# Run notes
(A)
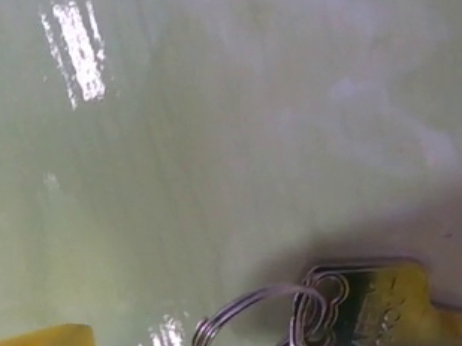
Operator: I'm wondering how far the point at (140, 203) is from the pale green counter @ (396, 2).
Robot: 2 inches.
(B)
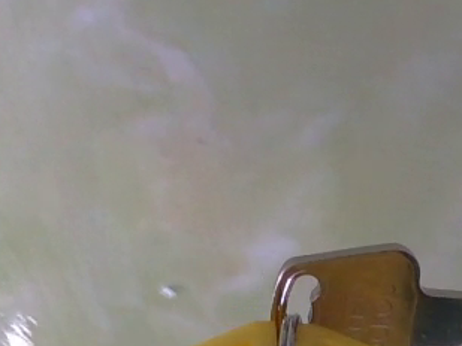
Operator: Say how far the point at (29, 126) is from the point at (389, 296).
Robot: 3 inches.
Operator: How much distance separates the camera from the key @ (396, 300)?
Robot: 4 inches.
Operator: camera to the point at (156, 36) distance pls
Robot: 4 inches.
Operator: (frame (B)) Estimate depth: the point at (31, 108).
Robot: 4 inches.
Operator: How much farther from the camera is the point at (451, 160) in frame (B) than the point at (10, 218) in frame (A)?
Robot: 1 inch.
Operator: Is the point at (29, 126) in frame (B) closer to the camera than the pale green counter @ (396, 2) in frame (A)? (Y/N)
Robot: N.
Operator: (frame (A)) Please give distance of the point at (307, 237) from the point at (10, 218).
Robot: 2 inches.
